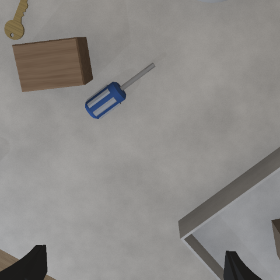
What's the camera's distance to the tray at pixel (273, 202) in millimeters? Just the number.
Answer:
421
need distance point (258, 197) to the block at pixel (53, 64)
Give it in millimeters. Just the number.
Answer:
272
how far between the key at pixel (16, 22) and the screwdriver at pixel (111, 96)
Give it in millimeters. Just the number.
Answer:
123
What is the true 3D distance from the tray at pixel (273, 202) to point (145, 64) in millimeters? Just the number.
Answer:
218
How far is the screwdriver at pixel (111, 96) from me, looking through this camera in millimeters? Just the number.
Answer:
374
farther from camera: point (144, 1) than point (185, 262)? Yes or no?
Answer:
No
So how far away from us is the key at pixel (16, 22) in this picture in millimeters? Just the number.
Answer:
378
